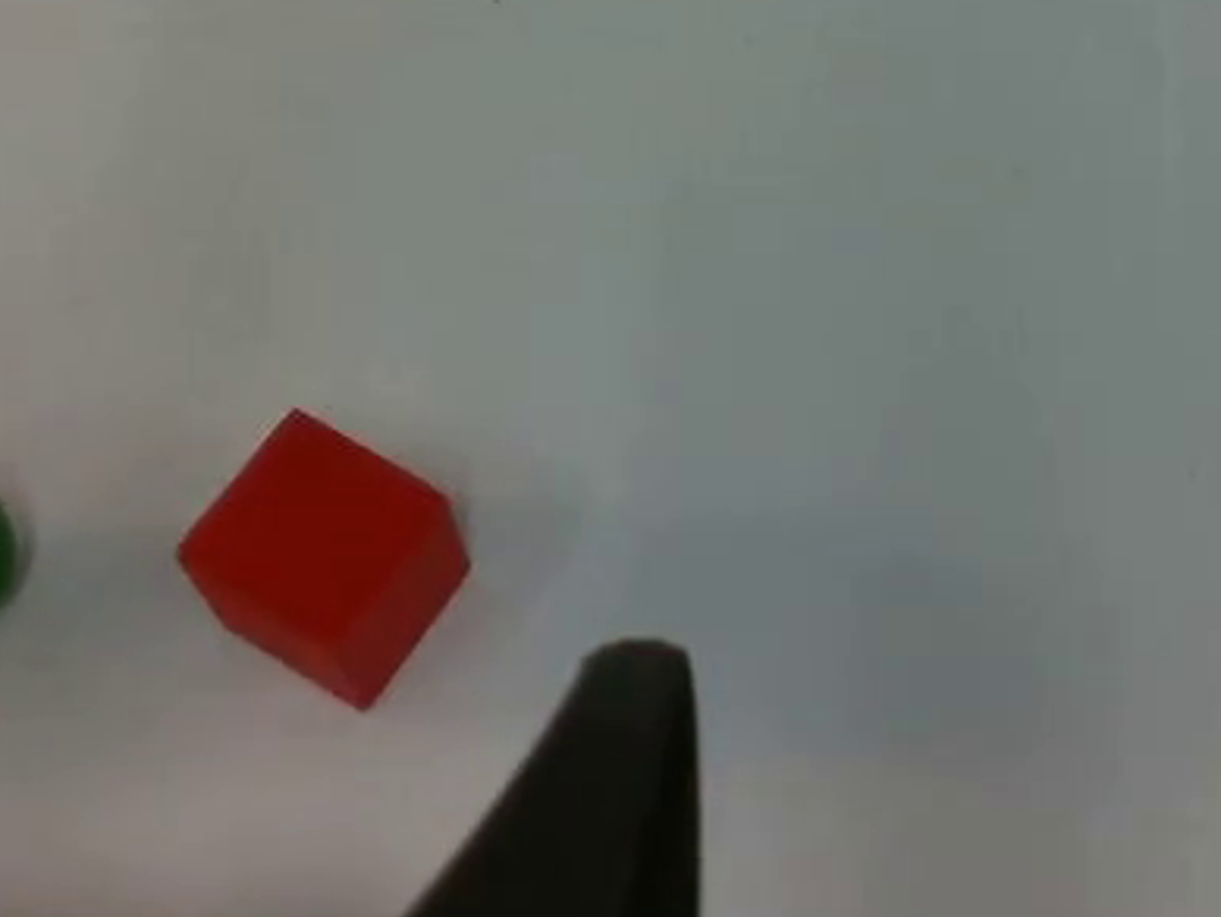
So how far away from us is the red cube in this picture?

Roughly 46.9 cm.

How wide does the red cube measure?

Around 6.2 cm, I'd say.

